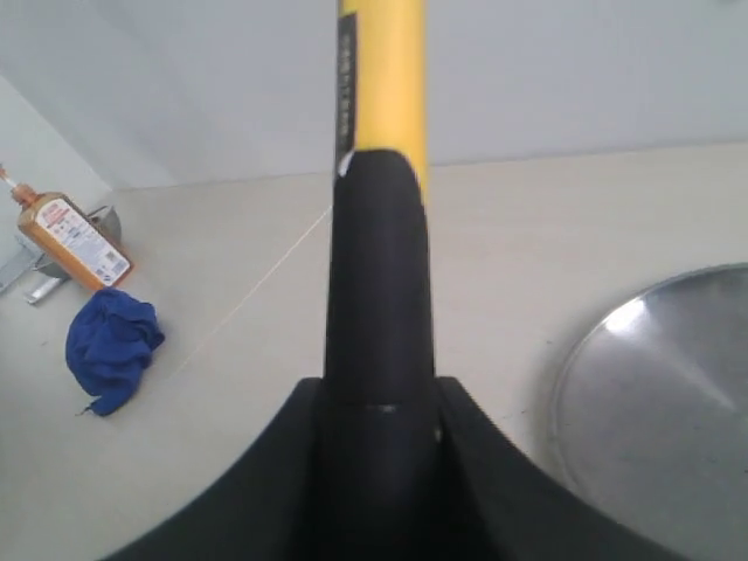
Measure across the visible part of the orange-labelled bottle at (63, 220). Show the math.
Actual size ≈ 9.7 cm
Opposite edges: (40, 246), (77, 206)
Apparent size = sqrt((77 - 40)^2 + (246 - 206)^2) = 54 px
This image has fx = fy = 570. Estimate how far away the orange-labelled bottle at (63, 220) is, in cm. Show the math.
Distance = focal length * actual size / apparent size = 570 * 9.7 / 54 = 102.4 cm
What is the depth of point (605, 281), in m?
0.455
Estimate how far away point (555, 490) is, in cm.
7.2
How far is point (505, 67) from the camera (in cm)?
59.0
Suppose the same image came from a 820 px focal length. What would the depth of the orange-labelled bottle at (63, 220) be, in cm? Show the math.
Distance = focal length * actual size / apparent size = 820 * 9.7 / 54 = 147.3 cm
